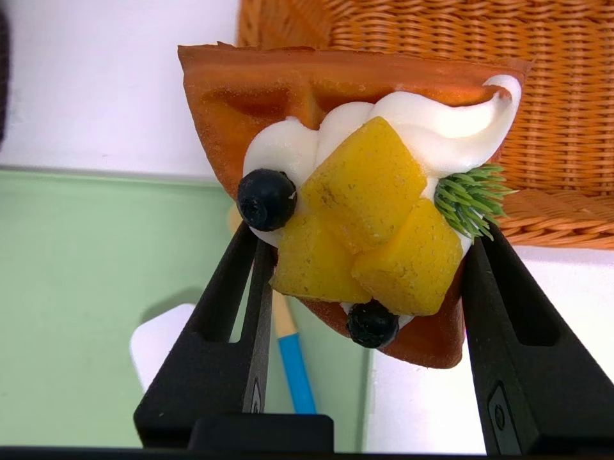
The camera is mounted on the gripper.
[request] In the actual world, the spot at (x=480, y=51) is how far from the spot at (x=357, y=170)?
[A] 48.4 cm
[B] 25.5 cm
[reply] B
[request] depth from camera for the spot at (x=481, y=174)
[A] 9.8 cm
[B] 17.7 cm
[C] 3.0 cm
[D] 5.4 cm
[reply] A
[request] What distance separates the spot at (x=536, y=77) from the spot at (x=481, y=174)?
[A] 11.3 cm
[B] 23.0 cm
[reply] B
